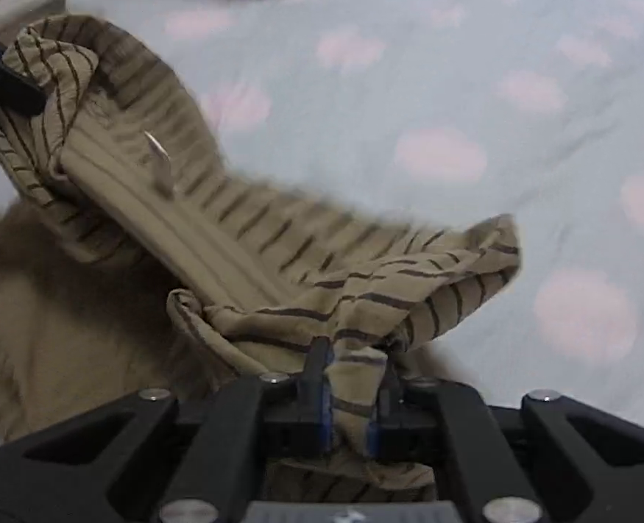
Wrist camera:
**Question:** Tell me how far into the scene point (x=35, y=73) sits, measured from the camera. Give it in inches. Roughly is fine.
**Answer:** 11 in, roughly.

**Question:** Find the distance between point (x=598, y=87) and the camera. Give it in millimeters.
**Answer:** Estimated at 520 mm.

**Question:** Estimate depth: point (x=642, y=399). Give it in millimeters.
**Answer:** 292 mm from the camera.

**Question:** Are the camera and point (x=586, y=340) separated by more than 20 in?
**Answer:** No

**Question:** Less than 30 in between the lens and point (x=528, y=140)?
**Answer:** Yes

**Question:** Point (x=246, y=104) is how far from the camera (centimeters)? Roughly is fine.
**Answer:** Close to 48 cm.

